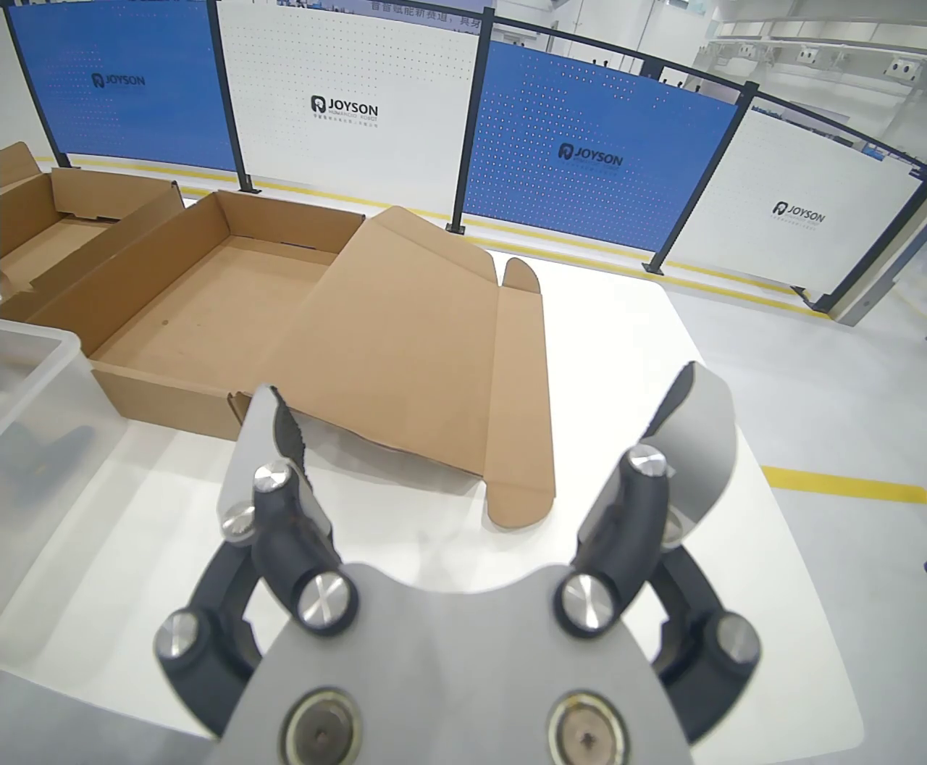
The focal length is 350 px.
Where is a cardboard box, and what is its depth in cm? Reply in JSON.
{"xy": [394, 335], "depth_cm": 34.8}
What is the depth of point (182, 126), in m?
2.115
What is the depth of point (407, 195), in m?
2.370
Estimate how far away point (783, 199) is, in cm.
210.3
